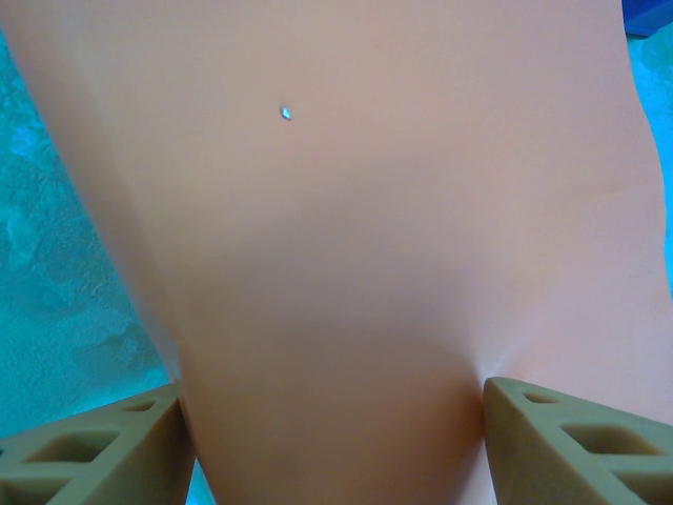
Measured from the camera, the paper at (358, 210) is 3.9 inches away.
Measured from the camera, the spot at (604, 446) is 2.8 inches away.
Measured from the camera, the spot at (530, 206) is 4.7 inches away.
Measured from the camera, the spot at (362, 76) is 4.1 inches away.
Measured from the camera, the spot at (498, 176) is 4.5 inches away.
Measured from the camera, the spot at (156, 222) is 3.4 inches away.
